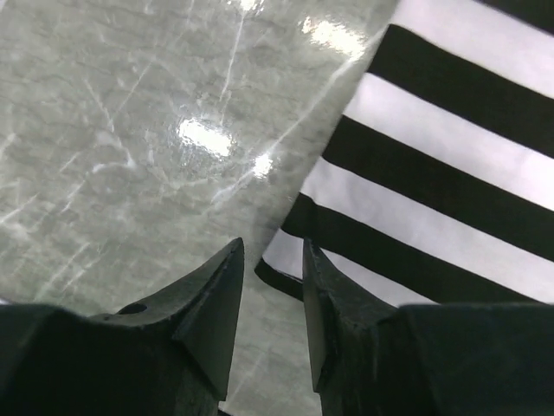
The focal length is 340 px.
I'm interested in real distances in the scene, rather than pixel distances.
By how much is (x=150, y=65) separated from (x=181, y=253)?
3.61 inches

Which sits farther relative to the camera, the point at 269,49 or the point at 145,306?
the point at 269,49

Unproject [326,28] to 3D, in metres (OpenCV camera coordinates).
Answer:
(0.017, -0.072, 0.136)

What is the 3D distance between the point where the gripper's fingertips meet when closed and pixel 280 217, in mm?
19

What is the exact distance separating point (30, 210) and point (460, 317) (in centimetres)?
21.8

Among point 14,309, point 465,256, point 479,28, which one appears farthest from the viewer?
point 465,256

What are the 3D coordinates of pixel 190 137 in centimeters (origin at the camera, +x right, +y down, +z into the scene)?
(-4.4, -3.2, 15.9)

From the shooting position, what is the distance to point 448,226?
0.150 meters

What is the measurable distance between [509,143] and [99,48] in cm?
18.2

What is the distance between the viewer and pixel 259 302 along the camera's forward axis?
0.583ft

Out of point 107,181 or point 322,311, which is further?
point 107,181

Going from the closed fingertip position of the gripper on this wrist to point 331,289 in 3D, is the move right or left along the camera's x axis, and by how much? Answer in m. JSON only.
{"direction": "right", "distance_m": 0.018}

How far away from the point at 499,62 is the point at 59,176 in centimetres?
21.0

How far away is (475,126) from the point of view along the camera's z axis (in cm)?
13.7

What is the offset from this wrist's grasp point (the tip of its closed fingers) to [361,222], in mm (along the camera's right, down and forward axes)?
(41, -11, 6)

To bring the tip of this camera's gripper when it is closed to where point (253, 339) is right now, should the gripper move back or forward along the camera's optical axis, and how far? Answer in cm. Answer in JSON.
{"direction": "forward", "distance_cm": 3.6}

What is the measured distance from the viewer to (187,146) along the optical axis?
0.160 meters

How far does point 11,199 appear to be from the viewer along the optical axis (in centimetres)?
18.5

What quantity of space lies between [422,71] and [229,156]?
0.089 meters

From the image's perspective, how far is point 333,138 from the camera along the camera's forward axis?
5.80 inches

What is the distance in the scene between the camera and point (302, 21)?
0.137m

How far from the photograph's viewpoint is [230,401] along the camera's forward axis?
0.657 ft

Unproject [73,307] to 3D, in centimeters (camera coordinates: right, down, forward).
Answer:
(-12.5, 6.0, 19.9)

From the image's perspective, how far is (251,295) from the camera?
177 millimetres

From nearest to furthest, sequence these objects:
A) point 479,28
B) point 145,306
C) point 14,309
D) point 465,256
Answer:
point 14,309, point 145,306, point 479,28, point 465,256

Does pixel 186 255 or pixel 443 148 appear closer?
pixel 443 148

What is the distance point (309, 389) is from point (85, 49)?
0.677 feet
